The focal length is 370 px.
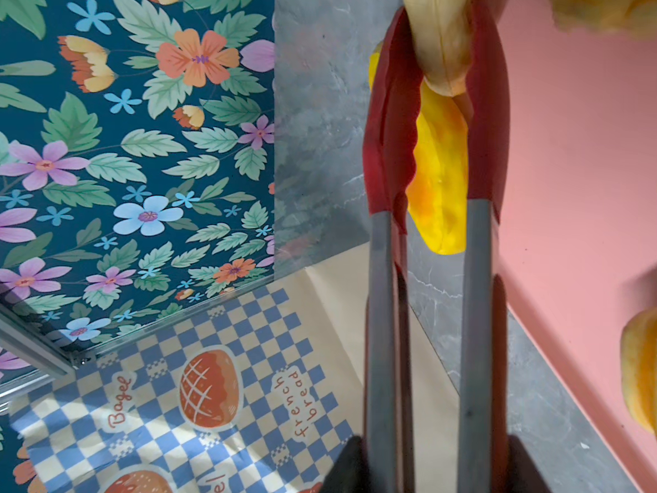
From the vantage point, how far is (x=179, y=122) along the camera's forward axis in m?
0.555

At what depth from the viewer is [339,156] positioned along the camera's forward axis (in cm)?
39.7

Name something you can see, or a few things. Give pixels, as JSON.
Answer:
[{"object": "pale ring doughnut", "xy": [436, 4]}]

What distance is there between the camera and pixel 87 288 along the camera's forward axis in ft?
2.465

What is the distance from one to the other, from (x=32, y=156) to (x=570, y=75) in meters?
0.571

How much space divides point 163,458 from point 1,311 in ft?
1.724

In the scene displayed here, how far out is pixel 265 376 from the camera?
30.6 cm

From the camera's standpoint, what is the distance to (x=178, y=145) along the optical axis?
58.3 centimetres

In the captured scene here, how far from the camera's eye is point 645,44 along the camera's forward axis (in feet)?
0.371

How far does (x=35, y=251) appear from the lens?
25.19 inches

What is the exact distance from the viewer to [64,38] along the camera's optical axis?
43.5cm

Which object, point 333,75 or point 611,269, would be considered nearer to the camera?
point 611,269

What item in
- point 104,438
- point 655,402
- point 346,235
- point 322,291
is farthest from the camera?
point 346,235

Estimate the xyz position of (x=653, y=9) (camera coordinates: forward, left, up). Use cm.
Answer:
(8.1, -8.8, 6.1)

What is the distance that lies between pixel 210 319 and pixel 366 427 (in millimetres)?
254

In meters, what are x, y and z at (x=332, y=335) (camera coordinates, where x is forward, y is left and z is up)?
(0.330, -0.008, -0.071)

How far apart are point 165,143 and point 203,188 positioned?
0.108 meters

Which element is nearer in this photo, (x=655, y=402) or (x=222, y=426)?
(x=655, y=402)
